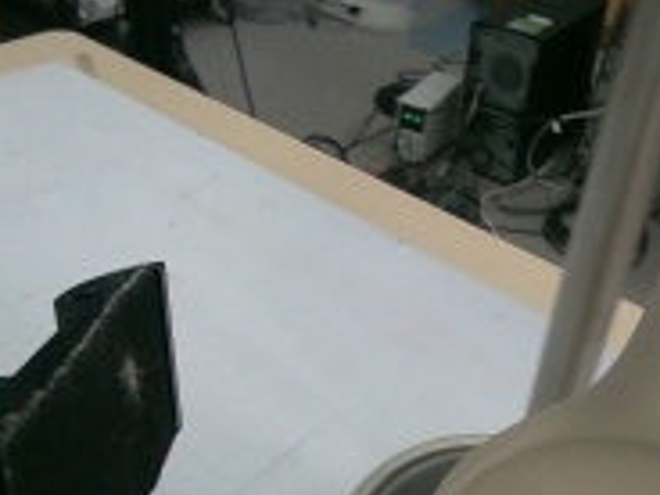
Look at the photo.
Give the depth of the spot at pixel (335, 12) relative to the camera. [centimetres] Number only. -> 267.2
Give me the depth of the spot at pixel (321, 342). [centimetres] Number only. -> 42.8
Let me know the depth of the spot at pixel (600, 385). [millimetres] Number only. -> 174
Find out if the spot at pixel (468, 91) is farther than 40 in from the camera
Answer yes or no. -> yes
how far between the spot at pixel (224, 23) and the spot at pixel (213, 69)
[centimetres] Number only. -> 35.7
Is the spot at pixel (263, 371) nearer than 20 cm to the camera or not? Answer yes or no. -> no
